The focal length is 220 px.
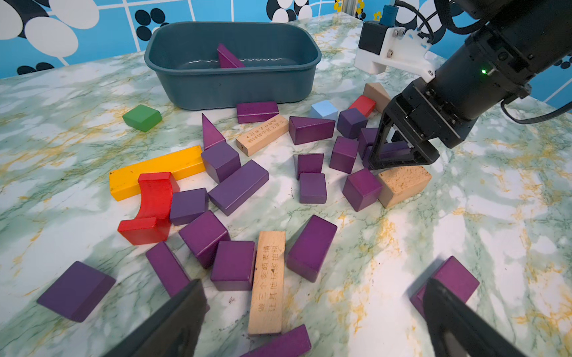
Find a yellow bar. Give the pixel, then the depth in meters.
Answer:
(156, 170), 0.260 meters

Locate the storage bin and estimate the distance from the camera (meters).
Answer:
(238,87), 0.322 meters

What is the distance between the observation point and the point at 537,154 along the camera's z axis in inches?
12.30

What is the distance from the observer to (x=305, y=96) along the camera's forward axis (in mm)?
366

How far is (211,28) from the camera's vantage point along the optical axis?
39.3 centimetres

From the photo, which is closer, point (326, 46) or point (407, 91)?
point (407, 91)

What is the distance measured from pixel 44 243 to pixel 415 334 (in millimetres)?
330

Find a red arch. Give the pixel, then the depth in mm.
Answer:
(154, 201), 238 mm

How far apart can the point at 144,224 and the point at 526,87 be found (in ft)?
1.06

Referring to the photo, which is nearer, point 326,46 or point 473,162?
point 473,162

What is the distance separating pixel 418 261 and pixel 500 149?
10.16 inches

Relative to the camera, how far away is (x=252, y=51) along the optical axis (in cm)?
42.8

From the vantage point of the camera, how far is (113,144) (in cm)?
30.1

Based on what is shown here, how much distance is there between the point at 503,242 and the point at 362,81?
1.076 ft

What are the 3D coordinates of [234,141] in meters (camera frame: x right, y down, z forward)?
(-0.068, -0.049, 0.313)

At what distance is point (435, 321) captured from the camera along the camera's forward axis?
3.30 inches

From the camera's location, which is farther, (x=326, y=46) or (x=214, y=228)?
(x=326, y=46)

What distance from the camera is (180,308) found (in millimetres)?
87

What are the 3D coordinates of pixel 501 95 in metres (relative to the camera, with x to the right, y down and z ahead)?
(0.169, -0.061, 0.154)

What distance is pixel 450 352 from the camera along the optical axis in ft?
0.26
